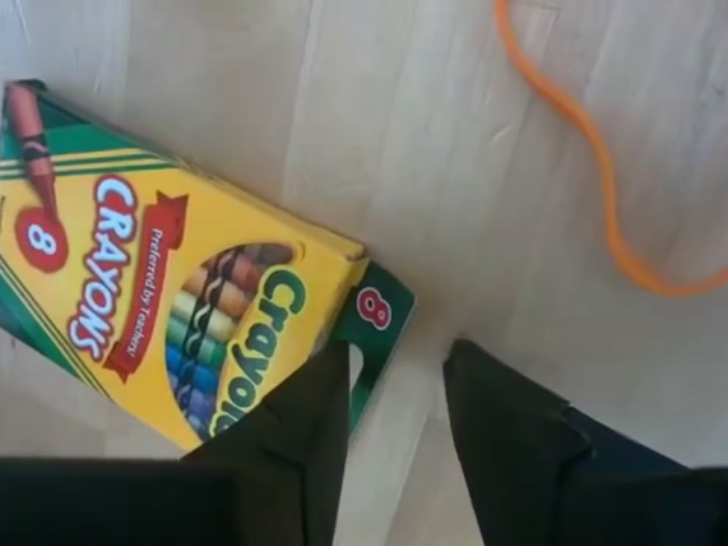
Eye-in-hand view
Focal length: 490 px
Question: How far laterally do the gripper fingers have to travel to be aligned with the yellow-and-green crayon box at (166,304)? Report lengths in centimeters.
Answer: left 5.1

